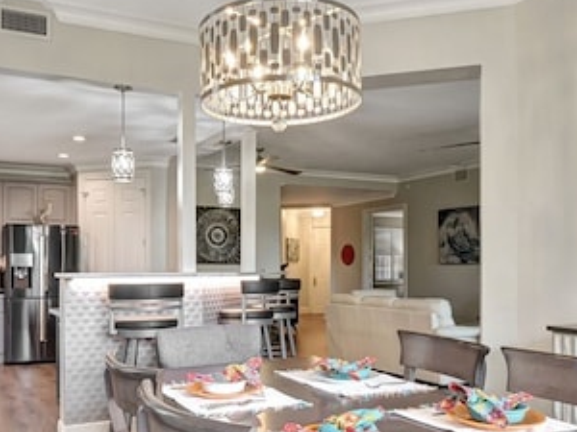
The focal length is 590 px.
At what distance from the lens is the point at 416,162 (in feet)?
30.3

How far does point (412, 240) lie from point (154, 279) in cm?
672

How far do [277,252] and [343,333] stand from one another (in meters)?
3.16

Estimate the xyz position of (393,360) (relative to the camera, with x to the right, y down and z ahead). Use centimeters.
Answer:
(102, 143, 578)

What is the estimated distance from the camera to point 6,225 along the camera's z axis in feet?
24.1

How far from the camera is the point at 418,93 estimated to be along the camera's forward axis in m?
5.75

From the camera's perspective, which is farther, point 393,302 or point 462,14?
point 393,302

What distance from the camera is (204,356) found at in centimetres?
263

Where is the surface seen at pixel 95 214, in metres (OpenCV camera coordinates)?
(-2.76, -0.01, 8.39)

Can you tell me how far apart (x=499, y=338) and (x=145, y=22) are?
3272 mm

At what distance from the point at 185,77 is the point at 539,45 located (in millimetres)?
2405

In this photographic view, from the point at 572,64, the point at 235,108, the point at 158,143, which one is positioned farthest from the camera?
the point at 158,143

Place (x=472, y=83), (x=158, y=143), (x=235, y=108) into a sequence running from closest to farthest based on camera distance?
(x=235, y=108)
(x=472, y=83)
(x=158, y=143)

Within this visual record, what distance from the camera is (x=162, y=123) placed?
21.7 ft

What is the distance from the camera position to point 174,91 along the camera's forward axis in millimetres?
4524

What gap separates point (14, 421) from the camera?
14.5 ft

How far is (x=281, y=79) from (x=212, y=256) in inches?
256

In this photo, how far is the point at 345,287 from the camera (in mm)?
11813

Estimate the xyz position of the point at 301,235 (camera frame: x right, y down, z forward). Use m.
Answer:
(0.28, 0.51, 14.52)

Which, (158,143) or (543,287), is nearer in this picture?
(543,287)

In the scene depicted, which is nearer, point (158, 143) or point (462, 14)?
point (462, 14)

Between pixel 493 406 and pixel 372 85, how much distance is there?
3175mm

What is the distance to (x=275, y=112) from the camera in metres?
2.65
